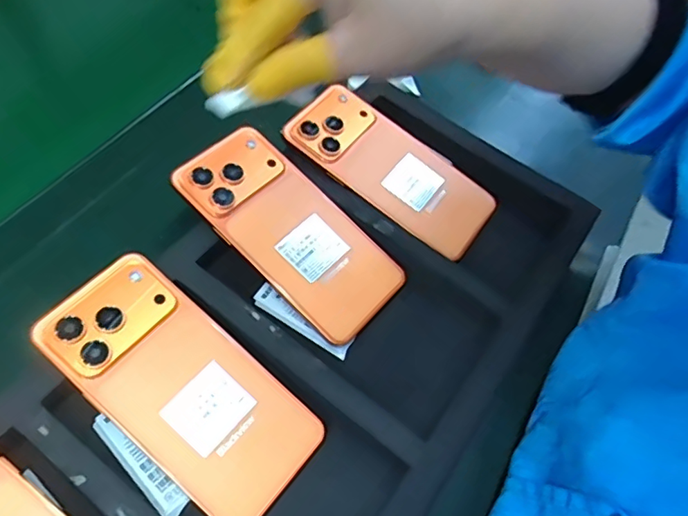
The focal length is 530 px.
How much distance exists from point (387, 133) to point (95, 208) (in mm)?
226

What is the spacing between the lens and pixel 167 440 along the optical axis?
0.28 metres

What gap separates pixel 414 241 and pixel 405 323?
0.06 m

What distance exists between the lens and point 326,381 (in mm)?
309

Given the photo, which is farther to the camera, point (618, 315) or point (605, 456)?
point (618, 315)

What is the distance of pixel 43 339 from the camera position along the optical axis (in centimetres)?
28.9

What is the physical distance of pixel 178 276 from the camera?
335 millimetres

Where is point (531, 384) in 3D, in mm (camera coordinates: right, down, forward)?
(120, 81, 337)

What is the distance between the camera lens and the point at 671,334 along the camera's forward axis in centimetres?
22.6

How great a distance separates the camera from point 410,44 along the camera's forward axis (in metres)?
0.22

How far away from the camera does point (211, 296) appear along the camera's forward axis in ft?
1.07

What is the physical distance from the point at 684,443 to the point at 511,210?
0.757ft

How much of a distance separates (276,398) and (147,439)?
7.2cm

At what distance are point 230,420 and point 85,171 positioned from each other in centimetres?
21.1

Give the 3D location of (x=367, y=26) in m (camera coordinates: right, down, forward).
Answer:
(0.010, -0.095, 0.216)

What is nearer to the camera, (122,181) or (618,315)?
(618,315)

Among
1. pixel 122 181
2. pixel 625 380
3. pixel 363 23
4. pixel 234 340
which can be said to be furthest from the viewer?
pixel 122 181

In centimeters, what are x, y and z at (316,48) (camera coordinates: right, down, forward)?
(-1.2, -8.9, 22.2)

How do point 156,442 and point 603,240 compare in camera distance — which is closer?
point 156,442

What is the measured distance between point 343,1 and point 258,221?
6.84 inches

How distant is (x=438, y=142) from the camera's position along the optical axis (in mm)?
433

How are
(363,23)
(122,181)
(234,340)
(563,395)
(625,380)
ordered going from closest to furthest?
(363,23) → (625,380) → (563,395) → (234,340) → (122,181)

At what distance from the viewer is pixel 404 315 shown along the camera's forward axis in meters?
0.36
